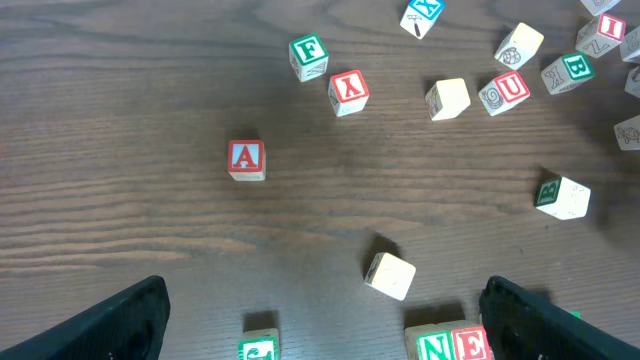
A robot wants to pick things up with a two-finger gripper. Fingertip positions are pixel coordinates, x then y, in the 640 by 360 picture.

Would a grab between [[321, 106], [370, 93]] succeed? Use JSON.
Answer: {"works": true}

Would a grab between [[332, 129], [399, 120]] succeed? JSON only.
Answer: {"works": false, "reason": "misses"}

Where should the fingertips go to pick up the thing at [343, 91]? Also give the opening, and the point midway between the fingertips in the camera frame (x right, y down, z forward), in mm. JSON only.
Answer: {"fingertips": [[318, 120], [375, 86]], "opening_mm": 72, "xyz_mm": [26, -79, 331]}

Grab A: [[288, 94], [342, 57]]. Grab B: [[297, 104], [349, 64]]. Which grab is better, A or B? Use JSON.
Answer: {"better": "A", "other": "slips"}

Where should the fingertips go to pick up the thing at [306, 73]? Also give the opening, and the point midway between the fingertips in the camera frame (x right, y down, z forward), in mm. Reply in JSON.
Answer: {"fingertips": [[285, 73], [329, 55]], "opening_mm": 52, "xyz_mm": [-15, -120, 338]}

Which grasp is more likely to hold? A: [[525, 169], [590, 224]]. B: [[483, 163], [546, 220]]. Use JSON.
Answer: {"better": "A", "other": "slips"}

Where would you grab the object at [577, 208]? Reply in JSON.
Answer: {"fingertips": [[535, 230], [564, 169]]}

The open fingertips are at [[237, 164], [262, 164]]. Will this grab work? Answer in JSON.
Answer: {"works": false, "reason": "too_narrow"}

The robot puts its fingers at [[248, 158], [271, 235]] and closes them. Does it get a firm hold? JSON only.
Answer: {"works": false, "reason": "finger_hits_object"}

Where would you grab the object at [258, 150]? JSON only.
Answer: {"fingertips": [[221, 164], [277, 163]]}

